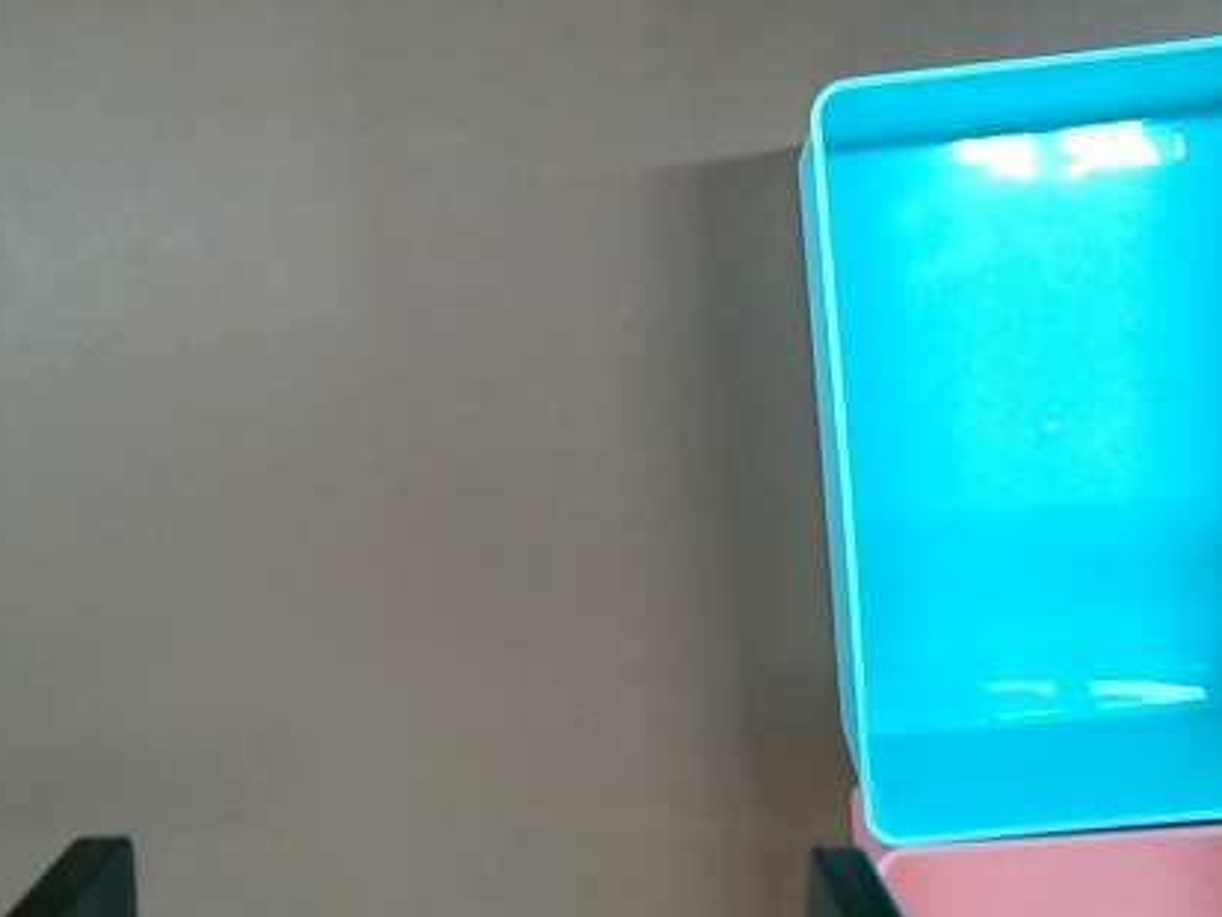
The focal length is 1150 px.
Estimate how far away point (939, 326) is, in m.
0.549
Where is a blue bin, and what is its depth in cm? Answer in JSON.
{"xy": [1125, 285], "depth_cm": 54.1}
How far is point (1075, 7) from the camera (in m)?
0.525
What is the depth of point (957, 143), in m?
0.537
